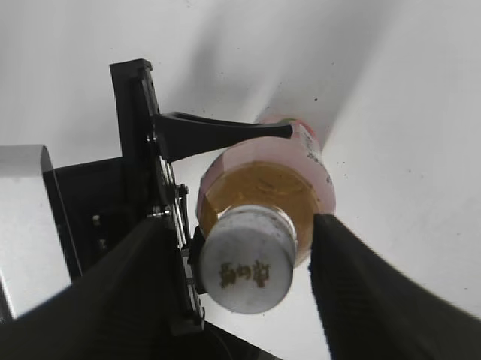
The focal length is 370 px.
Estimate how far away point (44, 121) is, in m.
0.353
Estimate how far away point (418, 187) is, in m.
0.300
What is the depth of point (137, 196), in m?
0.174
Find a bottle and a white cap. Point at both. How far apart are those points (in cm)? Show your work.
Bottle: pixel (263, 191), depth ≈ 13.5 cm
White cap: pixel (248, 255), depth ≈ 10.1 cm
Gap in the image plane ≈ 1.6 cm
Depth gap = 13.5 - 10.1 = 3.4 cm
Straight-line distance = sqrt(gap in the image plane^2 + depth gap^2) = sqrt(1.6^2 + 3.4^2) = 3.8 cm
